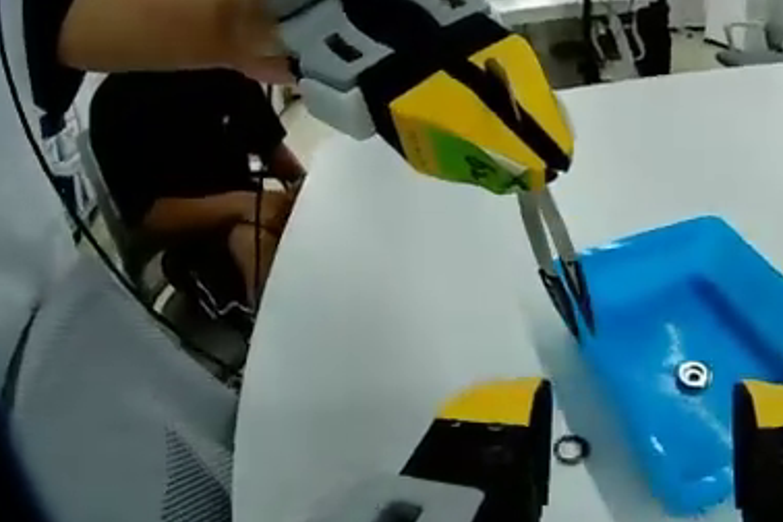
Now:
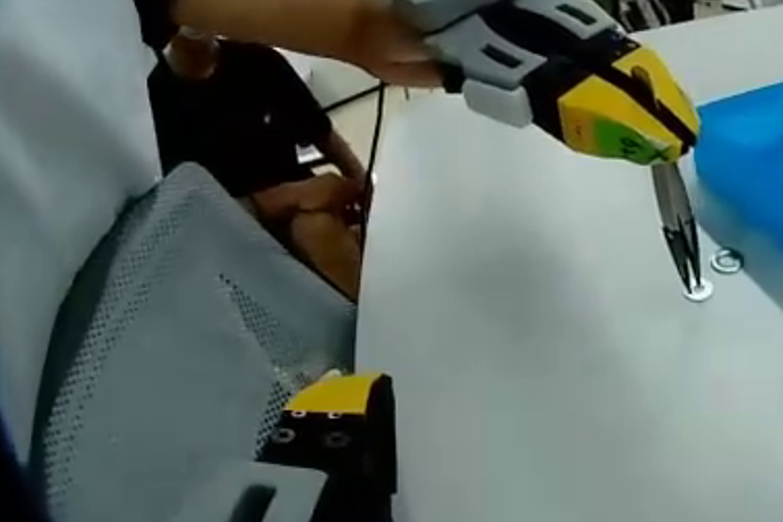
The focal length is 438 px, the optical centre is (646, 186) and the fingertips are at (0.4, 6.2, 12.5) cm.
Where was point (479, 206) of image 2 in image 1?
[371, 282]
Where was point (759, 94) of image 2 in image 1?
[663, 234]
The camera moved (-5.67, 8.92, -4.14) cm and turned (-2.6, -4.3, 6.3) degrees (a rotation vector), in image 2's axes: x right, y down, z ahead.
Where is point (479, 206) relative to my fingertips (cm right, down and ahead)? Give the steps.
In image 1: (371, 282)
Lens distortion: too large to triangulate
Estimated depth ≈ 33.6 cm
Right of the camera ≈ -13.5 cm
Down from the camera ≈ 1.6 cm
Offset = (right, down, depth) - fingertips = (-13.5, 1.6, 33.6) - (0.4, 6.2, 12.5) = (-13.9, -4.6, 21.1) cm
If I closed now, would that point be between the fingertips? no
